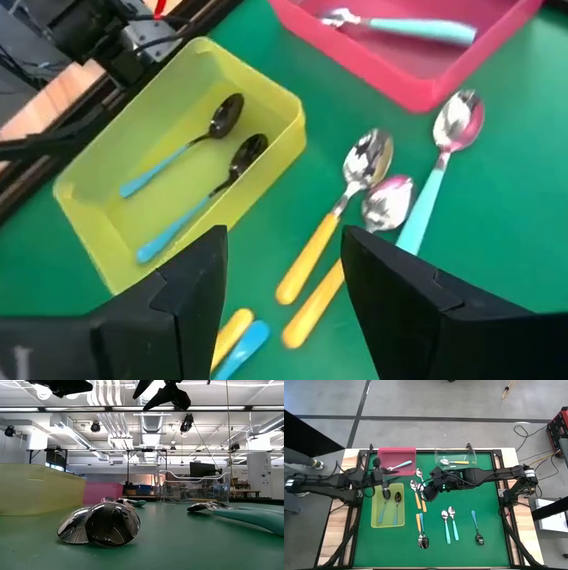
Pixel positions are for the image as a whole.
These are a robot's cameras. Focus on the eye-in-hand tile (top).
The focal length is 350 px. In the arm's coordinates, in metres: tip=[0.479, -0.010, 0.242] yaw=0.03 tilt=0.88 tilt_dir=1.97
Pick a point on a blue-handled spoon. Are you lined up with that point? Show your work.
Blue-handled spoon: pixel (431, 186)
Where the gripper would land if lowered vertically: (377, 310)
Gap right in the image ~ 0.063 m
Gap up in the image ~ 0.102 m
Image right, in the arm's axes = (cos(yaw), sin(yaw)) = (cos(0.03), sin(0.03)) = (1.000, 0.030)
Image up, in the arm's axes = (-sin(yaw), cos(yaw)) = (-0.030, 1.000)
Move = gap right * image right + gap up * image up = 0.063 * (1.000, 0.030) + 0.102 * (-0.030, 1.000) = (0.060, 0.104) m
Goal = tip + move = (0.479, -0.010) + (0.060, 0.104) = (0.539, 0.094) m
Distance to move = sqrt(0.060**2 + 0.104**2) = 0.120 m
Lined up (within 0.02 m)? 0.120 >= 0.02, so no
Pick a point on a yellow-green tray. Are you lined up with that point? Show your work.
Yellow-green tray: pixel (278, 105)
Where the gripper would land if lowered vertically: (377, 310)
Gap right in the image ~ -0.072 m
Gap up in the image ~ 0.208 m
Image right, in the arm's axes = (cos(yaw), sin(yaw)) = (cos(0.03), sin(0.03)) = (1.000, 0.030)
Image up, in the arm's axes = (-sin(yaw), cos(yaw)) = (-0.030, 1.000)
Move = gap right * image right + gap up * image up = -0.072 * (1.000, 0.030) + 0.208 * (-0.030, 1.000) = (-0.078, 0.206) m
Goal = tip + move = (0.479, -0.010) + (-0.078, 0.206) = (0.401, 0.196) m
Distance to move = sqrt((-0.078)**2 + 0.206**2) = 0.220 m
Lined up (within 0.02 m)? 0.220 >= 0.02, so no
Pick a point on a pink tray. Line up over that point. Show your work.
Pink tray: pixel (424, 84)
Where the gripper would land if lowered vertically: (377, 310)
Gap right in the image ~ 0.069 m
Gap up in the image ~ 0.172 m
Image right, in the arm's axes = (cos(yaw), sin(yaw)) = (cos(0.03), sin(0.03)) = (1.000, 0.030)
Image up, in the arm's axes = (-sin(yaw), cos(yaw)) = (-0.030, 1.000)
Move = gap right * image right + gap up * image up = 0.069 * (1.000, 0.030) + 0.172 * (-0.030, 1.000) = (0.064, 0.174) m
Goal = tip + move = (0.479, -0.010) + (0.064, 0.174) = (0.543, 0.164) m
Distance to move = sqrt(0.064**2 + 0.174**2) = 0.185 m
Already lined up (within 0.02 m)? 0.185 >= 0.02, so no
